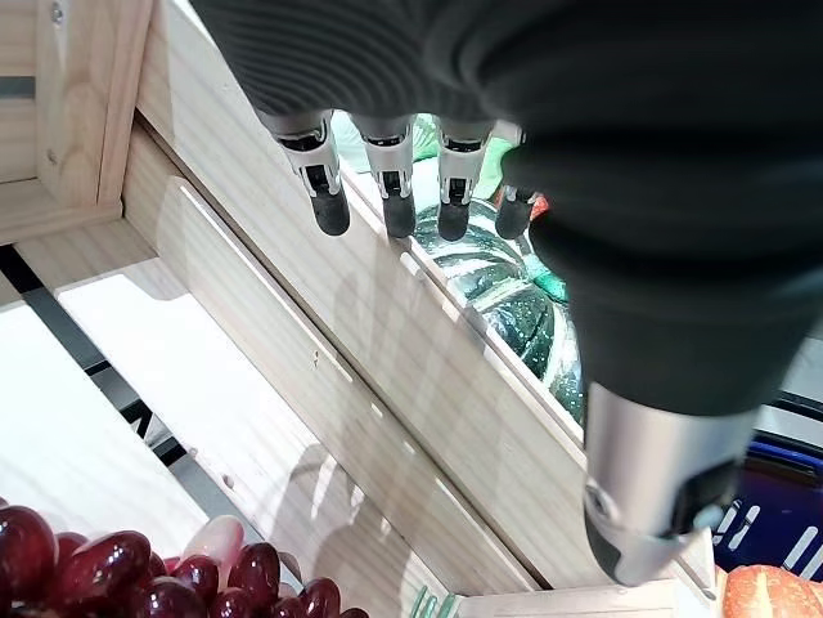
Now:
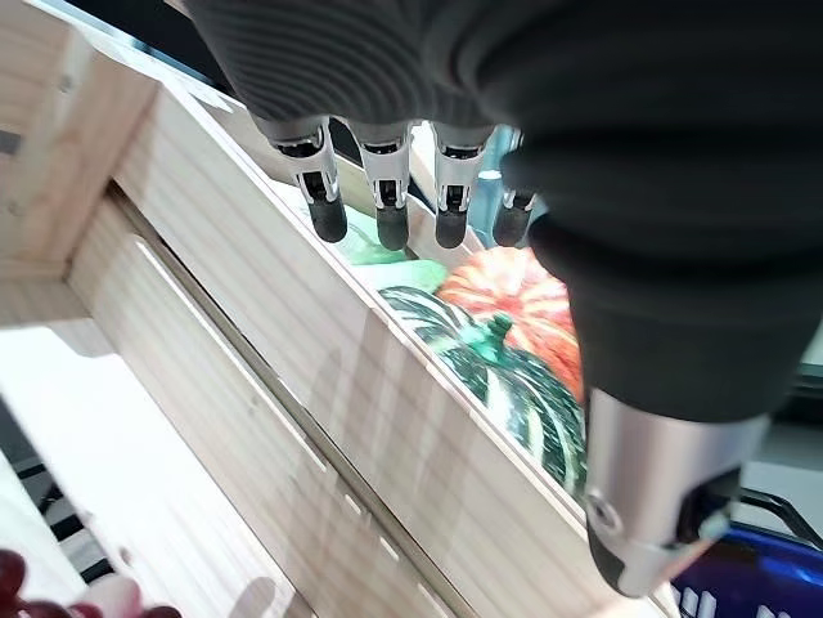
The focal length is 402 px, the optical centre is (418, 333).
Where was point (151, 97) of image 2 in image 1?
[153, 7]
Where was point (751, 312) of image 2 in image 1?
on the gripper
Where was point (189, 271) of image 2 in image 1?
[234, 218]
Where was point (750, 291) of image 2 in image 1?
on the gripper
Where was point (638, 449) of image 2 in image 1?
on the gripper
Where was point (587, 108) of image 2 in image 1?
on the gripper
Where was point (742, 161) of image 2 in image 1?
on the gripper
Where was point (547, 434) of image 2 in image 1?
hidden
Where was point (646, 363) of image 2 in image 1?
on the gripper
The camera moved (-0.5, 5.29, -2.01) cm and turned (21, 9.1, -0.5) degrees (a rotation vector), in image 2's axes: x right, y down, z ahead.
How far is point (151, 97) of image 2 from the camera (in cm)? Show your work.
Same point in image 1: (153, 7)
Lens distortion: small
With the camera's turn undone = (153, 7) rotated by (-21, -9.1, 0.5) degrees = (120, 179)
Shift in y = 179 − 97 = 82 px
Pixels from centre = 179 − 333 = -154 px
Depth = (focal length × move down − pixels from centre × move ahead) ÷ shift = (402 × 5.29 − (-154) × (-2.01)) ÷ 82 = (2126.58 − 309.54) ÷ 82 = 1817.04 ÷ 82 = 22.2 cm
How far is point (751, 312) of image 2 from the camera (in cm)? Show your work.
Same point in image 1: it moves with the camera, so can't triangulate
Estimated depth ≈ 4.6 cm
